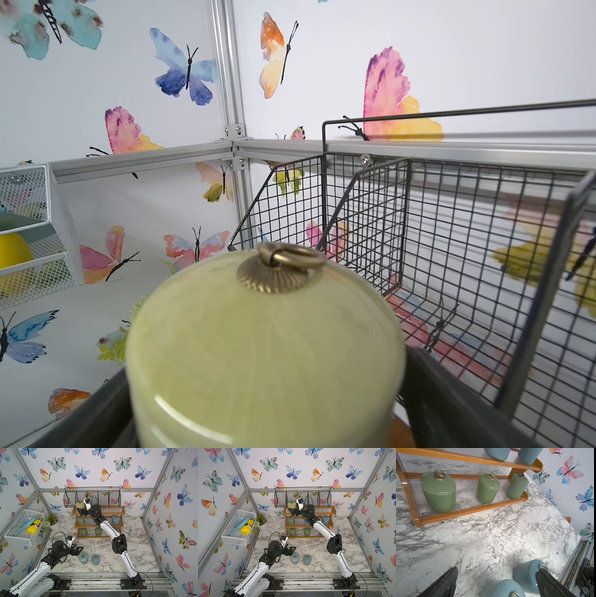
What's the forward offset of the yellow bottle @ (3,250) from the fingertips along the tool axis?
6.7 inches
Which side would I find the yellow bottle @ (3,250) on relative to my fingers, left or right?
Left
